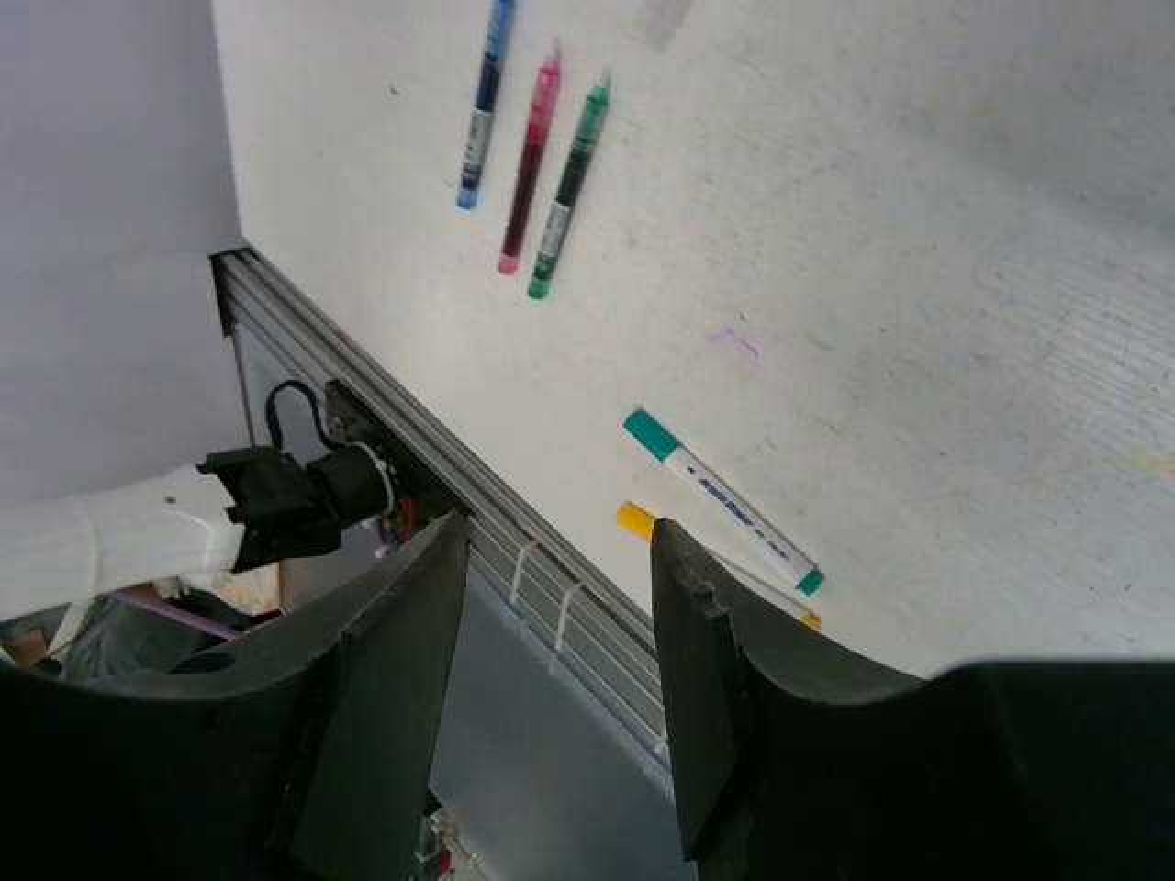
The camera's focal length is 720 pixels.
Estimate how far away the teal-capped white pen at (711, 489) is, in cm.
34.7
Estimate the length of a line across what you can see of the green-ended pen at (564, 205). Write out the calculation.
Real size: about 11.8 cm
Endpoints: (535, 299), (607, 71)
Apparent size = sqrt((607 - 535)^2 + (299 - 71)^2) = 239 px
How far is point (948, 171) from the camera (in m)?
0.230
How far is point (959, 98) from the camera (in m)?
0.220
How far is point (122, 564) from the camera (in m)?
0.437
